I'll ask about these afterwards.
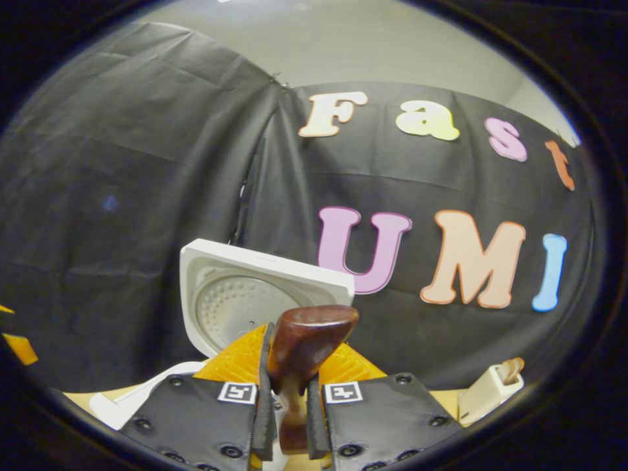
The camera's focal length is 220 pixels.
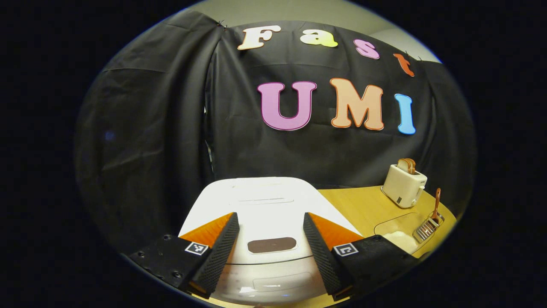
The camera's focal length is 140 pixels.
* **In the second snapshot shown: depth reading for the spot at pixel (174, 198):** 45.6cm.
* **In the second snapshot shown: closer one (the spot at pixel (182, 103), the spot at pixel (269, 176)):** The spot at pixel (182, 103).
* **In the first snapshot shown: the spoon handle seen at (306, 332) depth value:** 6.7cm.
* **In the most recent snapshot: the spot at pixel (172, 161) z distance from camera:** 45.8cm.
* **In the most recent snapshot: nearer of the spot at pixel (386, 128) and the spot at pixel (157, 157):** The spot at pixel (157, 157).
